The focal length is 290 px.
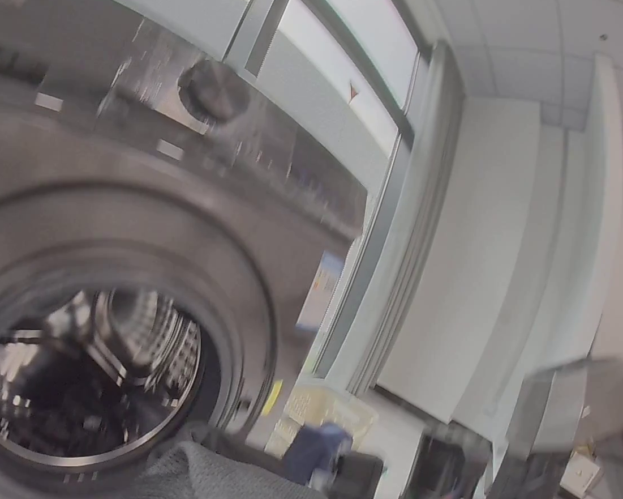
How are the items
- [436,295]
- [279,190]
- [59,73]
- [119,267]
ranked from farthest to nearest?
1. [436,295]
2. [279,190]
3. [119,267]
4. [59,73]

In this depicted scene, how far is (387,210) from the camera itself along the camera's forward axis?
216.8 cm

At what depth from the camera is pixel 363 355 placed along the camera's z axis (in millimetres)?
1919

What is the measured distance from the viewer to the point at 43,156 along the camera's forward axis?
147 mm

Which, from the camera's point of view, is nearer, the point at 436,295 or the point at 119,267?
the point at 119,267

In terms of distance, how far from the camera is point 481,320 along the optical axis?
2217 millimetres

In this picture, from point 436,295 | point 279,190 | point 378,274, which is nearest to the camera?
point 279,190

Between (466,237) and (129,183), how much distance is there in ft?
8.75

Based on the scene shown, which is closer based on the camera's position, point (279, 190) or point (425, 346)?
point (279, 190)

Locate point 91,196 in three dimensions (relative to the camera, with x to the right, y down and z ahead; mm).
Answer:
(-159, -48, 182)

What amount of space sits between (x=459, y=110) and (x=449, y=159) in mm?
533

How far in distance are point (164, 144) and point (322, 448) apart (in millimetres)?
658

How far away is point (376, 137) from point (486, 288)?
4.562 feet

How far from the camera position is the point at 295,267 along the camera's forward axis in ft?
1.21

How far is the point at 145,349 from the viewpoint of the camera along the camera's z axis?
52.6 cm

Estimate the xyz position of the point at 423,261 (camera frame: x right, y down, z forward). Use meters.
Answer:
(0.916, 0.071, 2.461)

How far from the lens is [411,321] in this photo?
245.4cm

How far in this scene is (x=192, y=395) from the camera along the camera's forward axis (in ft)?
1.16

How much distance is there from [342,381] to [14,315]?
197.7 cm

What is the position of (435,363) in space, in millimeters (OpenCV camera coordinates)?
(1034, 848, 2261)

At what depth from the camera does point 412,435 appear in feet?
5.72

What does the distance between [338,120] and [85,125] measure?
1.66 metres

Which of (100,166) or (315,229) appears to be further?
(315,229)
